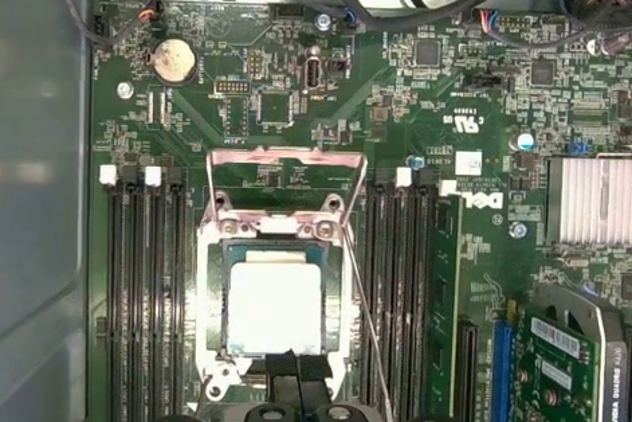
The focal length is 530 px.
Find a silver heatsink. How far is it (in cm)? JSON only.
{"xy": [597, 194], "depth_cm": 25.5}
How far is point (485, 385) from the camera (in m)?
0.268
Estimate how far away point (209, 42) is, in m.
0.258
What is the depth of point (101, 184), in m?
0.255
